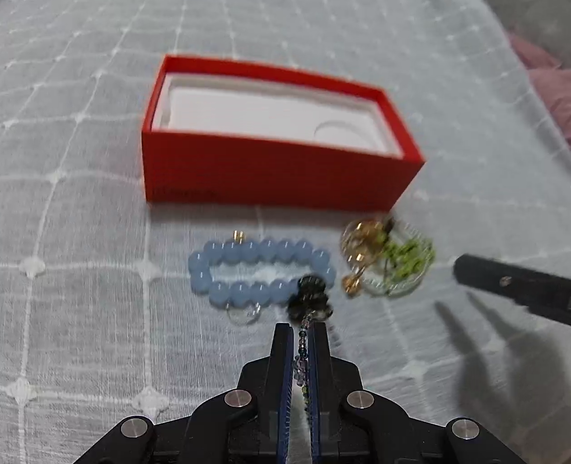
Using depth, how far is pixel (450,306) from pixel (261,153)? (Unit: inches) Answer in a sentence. Taking depth into account, pixel (450,306) and pixel (261,153) are 6.2 inches apart.
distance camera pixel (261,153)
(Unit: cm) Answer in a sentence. In this image, the depth of pixel (261,153) is roughly 17.6 centimeters.
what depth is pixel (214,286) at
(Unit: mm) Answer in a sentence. The depth of pixel (214,286) is 166 millimeters.
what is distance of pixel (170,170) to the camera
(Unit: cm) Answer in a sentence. In this image, the depth of pixel (170,170) is roughly 17.3 centimeters.
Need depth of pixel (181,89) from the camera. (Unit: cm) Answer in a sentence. Pixel (181,89) appears at a camera distance of 20.0 centimeters.
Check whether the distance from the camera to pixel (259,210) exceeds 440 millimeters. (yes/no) No
